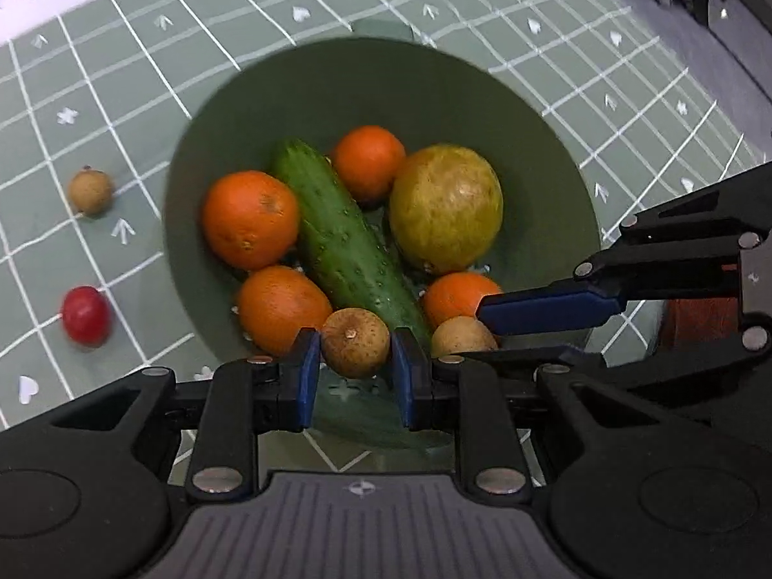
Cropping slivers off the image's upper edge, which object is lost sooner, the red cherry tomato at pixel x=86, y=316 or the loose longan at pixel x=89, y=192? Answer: The loose longan
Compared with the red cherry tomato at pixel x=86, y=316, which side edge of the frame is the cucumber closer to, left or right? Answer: Right
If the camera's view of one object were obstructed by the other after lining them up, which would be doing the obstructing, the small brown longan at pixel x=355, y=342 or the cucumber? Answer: The small brown longan
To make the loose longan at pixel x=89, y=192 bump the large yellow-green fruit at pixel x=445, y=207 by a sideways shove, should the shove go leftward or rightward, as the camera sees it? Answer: Rightward
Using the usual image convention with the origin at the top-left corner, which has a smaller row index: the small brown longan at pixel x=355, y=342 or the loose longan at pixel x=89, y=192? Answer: The loose longan
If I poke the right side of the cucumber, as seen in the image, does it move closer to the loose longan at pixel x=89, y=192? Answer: Yes
